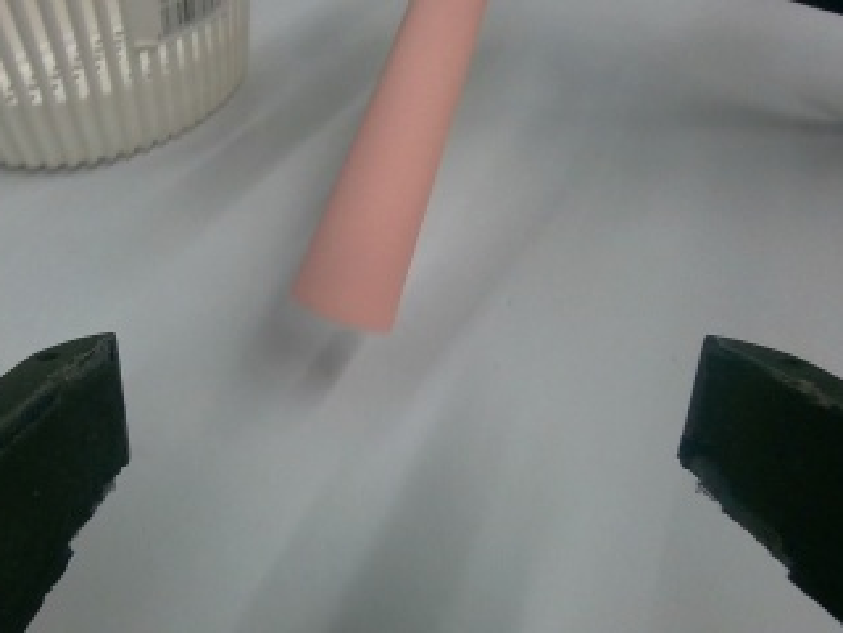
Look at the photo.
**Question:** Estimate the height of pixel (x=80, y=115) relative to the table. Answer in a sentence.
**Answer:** Measured up from the table, pixel (x=80, y=115) is at 1.1 in.

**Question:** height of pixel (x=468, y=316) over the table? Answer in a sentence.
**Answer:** Pixel (x=468, y=316) is 0.0 in above the table.

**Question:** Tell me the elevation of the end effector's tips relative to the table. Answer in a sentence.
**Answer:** The fingertips are 2.4 in off the table.

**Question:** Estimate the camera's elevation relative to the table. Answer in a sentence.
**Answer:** The camera is 5.9 in above the table.

